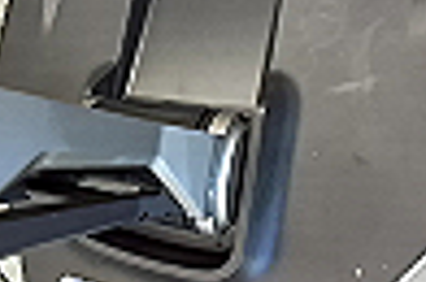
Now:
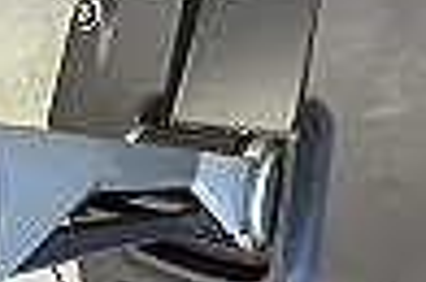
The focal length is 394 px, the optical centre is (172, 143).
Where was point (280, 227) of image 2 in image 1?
[244, 210]
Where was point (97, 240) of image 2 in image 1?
[38, 231]
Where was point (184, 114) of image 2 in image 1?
[140, 88]
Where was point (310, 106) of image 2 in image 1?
[276, 80]
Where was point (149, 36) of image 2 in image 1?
[102, 1]
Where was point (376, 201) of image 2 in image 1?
[341, 181]
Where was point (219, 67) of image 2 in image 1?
[178, 37]
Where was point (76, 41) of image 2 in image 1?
[17, 3]
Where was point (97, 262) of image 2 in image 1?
[42, 253]
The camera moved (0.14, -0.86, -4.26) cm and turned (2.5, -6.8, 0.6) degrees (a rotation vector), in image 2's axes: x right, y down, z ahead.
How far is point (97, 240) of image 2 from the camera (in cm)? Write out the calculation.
Match in image 1: (38, 231)
Lens distortion: small
Without the rotation = (38, 231) rotated by (-2.5, 6.8, -0.6) degrees = (88, 247)
Parallax in x = 88 - 97 = -9 px, too small to triangulate
Depth by eye ≈ 24.2 cm
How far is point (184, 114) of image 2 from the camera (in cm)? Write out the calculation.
Match in image 1: (140, 88)
Lens distortion: small
Without the rotation = (140, 88) rotated by (-2.5, 6.8, -0.6) degrees = (186, 106)
Parallax in y = 106 - 114 = -8 px, too small to triangulate
Depth by eye ≈ 56.4 cm
